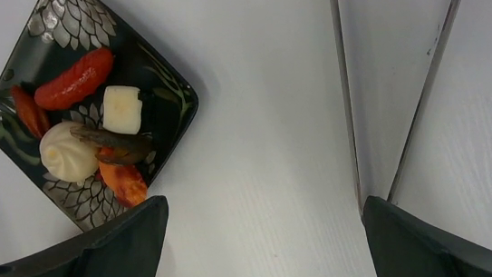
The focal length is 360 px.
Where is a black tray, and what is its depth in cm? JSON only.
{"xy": [62, 4], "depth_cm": 33.0}
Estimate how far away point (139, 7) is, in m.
0.326
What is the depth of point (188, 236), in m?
0.352
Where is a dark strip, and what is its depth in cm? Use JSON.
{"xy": [111, 142], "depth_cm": 32.0}
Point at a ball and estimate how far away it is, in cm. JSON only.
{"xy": [66, 153], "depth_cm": 32.5}
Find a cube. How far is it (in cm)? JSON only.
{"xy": [121, 109], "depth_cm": 31.3}
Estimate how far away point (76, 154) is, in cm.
32.8
